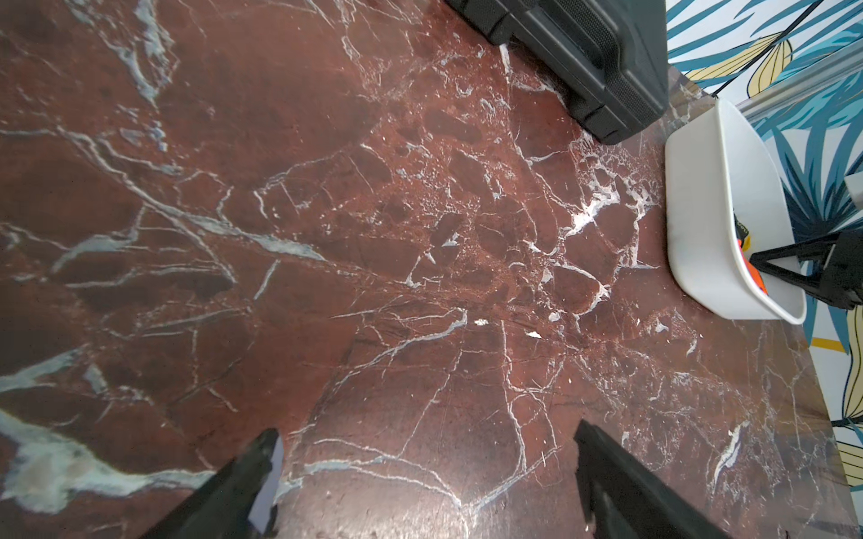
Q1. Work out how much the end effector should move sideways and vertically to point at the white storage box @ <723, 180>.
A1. right 302 mm, up 22 mm

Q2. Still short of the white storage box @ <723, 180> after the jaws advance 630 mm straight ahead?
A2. no

